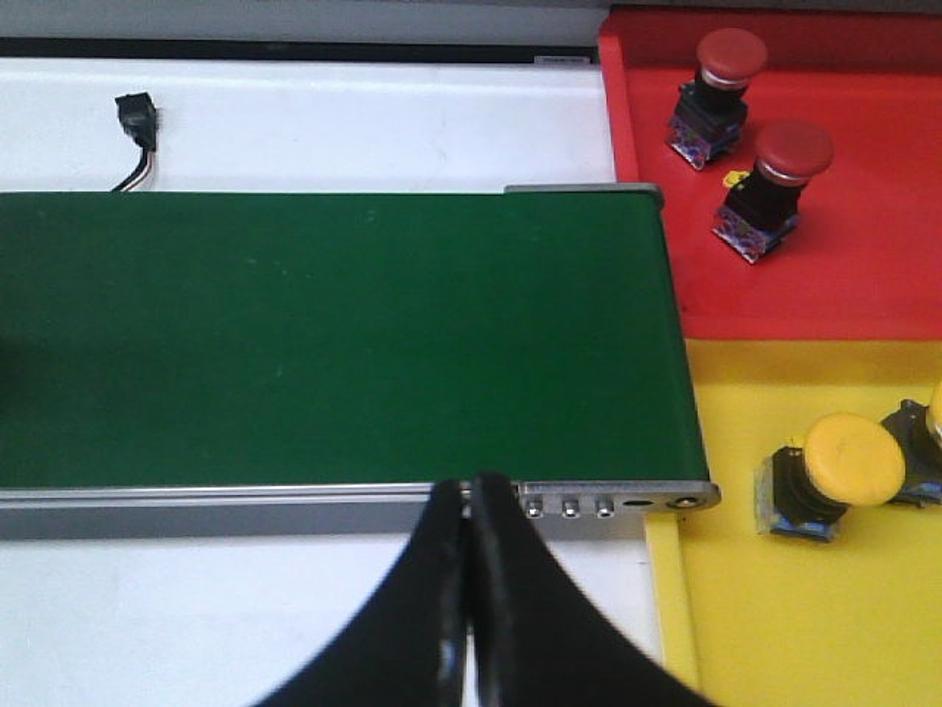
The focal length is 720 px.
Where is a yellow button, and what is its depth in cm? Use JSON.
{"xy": [855, 463], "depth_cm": 28.4}
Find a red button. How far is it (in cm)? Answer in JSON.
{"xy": [733, 55], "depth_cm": 39.6}
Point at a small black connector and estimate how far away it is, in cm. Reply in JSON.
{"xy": [136, 106], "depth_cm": 46.1}
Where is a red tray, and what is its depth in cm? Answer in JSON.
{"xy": [858, 271], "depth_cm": 41.7}
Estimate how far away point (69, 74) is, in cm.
49.7
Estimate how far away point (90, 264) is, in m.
0.334
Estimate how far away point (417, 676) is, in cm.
6.4
